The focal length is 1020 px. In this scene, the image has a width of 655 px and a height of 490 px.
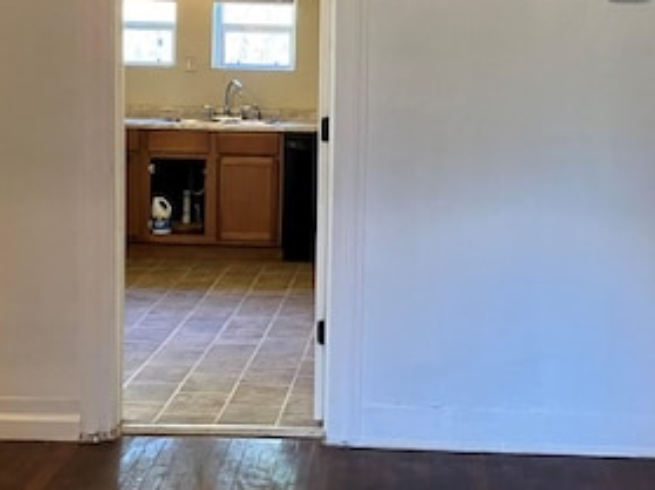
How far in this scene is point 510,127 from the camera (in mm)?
3463

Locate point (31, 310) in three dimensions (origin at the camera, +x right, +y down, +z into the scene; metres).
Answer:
(-1.05, 0.23, 3.65)

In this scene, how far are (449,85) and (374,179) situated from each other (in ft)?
1.35

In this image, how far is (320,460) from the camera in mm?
3546

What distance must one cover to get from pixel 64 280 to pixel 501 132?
161 centimetres

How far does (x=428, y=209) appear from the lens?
353cm

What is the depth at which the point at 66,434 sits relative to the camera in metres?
3.70

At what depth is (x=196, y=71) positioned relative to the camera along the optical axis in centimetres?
762

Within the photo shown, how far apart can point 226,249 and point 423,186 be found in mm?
3849

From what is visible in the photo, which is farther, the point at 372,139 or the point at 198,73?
the point at 198,73

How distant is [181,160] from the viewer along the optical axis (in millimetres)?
7148

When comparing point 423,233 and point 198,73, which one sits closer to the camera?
point 423,233

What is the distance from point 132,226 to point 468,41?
4.30m

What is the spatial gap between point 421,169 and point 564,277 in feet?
2.02

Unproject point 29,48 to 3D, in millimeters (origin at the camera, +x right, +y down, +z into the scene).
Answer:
(-1036, -685, 3488)

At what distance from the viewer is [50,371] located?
368 centimetres

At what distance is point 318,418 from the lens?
3838 millimetres

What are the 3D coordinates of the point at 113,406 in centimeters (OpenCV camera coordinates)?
(-77, 57, 372)

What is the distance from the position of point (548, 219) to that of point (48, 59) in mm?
1813

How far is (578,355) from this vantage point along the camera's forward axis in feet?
11.8

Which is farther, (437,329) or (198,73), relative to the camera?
(198,73)
